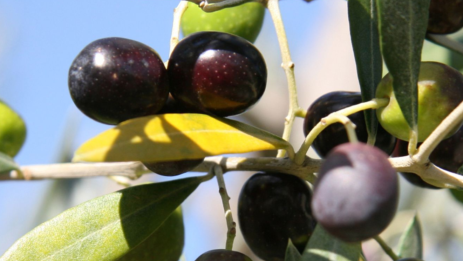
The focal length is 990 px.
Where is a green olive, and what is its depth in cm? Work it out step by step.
Pixel: (228, 15)
Edge pixels: (181, 18), (264, 9)
Apparent span = sqrt((264 - 181)**2 + (18 - 9)**2) = 83 px
Physical span ~ 2.0 cm
Distance = focal length * physical span / apparent span = 990 * 2.0 / 83 = 23.9 cm
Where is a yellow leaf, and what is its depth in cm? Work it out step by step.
Pixel: (176, 138)
Edge pixels: (77, 149), (286, 141)
Apparent span = sqrt((286 - 77)**2 + (149 - 141)**2) = 209 px
Physical span ~ 3.6 cm
Distance = focal length * physical span / apparent span = 990 * 3.6 / 209 = 17.1 cm
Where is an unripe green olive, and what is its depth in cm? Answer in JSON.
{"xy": [429, 100], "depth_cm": 19.6}
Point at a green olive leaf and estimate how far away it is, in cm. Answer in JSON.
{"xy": [80, 241], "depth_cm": 19.4}
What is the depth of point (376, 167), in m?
0.153
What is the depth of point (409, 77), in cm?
18.7
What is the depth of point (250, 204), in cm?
21.3
